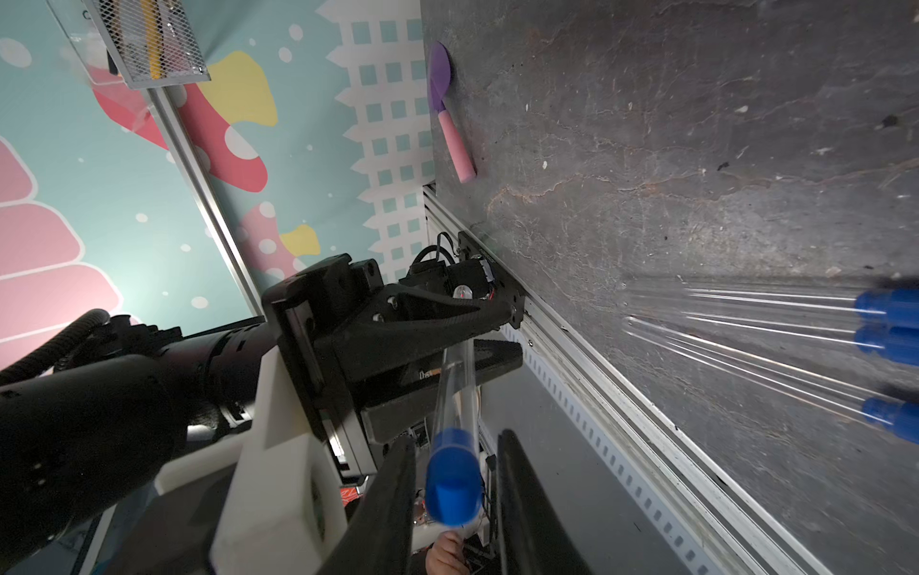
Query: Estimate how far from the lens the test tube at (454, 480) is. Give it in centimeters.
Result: 8.2 centimetres
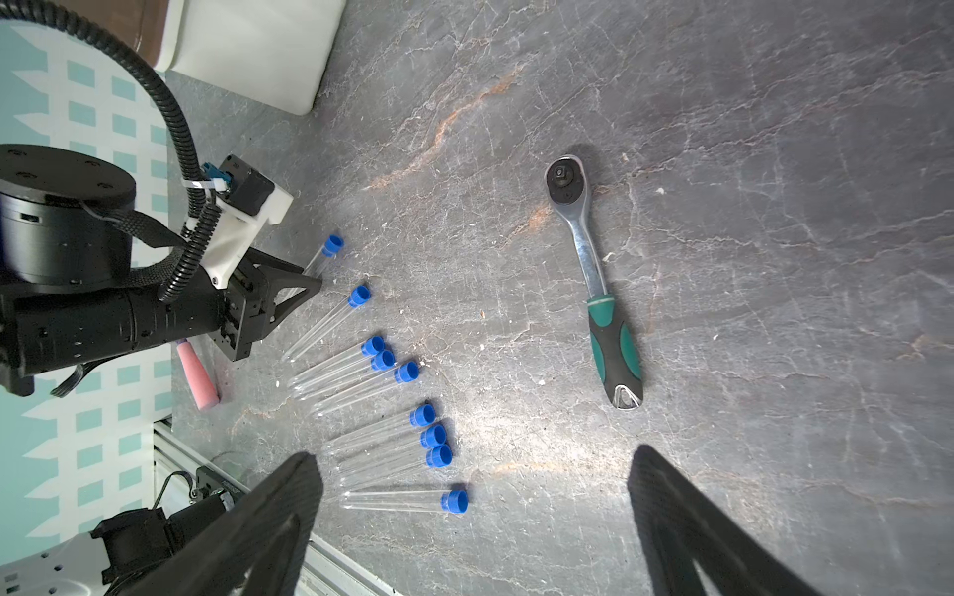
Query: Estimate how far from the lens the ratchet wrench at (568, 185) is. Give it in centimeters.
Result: 21.4 centimetres
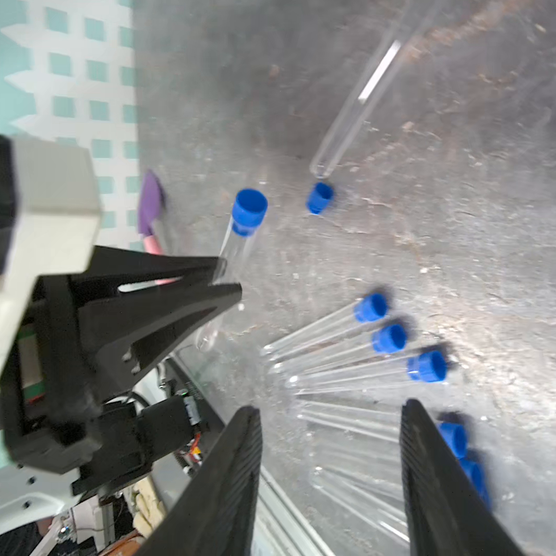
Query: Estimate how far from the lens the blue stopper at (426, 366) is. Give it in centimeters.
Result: 19.7 centimetres
